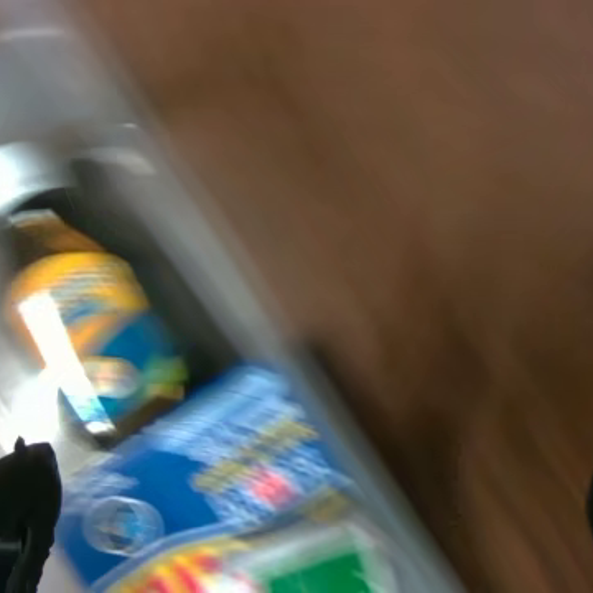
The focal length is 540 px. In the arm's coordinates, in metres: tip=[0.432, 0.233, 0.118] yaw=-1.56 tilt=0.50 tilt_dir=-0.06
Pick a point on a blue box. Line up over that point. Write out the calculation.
Blue box: at (213, 470)
Going straight down, the gripper lands at: (313, 412)
Gap right in the image ≈ -0.034 m
Gap up in the image ≈ -0.020 m
Image right, in the arm's axes = (cos(yaw), sin(yaw)) = (cos(-1.56), sin(-1.56)) = (0.011, -1.000)
Image up, in the arm's axes = (-sin(yaw), cos(yaw)) = (1.000, 0.011)
Move = gap right × image right + gap up × image up = -0.034 × (0.011, -1.000) + (-0.020) × (1.000, 0.011) = (-0.020, 0.034) m
New position = tip + move = (0.432, 0.233) + (-0.020, 0.034) = (0.412, 0.267) m
Distance to move = √((-0.020)² + 0.034²) = 0.039 m
Lined up already (within 0.02 m)? 0.039 ≥ 0.02, so no
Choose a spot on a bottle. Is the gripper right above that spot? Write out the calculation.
Bottle: at (83, 336)
Going straight down, the gripper lands at: (313, 412)
Gap right in the image ≈ -0.081 m
Gap up in the image ≈ 0.026 m
Image right, in the arm's axes = (cos(yaw), sin(yaw)) = (cos(-1.56), sin(-1.56)) = (0.011, -1.000)
Image up, in the arm's axes = (-sin(yaw), cos(yaw)) = (1.000, 0.011)
Move = gap right × image right + gap up × image up = -0.081 × (0.011, -1.000) + 0.026 × (1.000, 0.011) = (0.025, 0.081) m
New position = tip + move = (0.432, 0.233) + (0.025, 0.081) = (0.457, 0.314) m
Distance to move = √(0.025² + 0.081²) = 0.085 m
Lined up (within 0.02 m)? 0.085 ≥ 0.02, so no
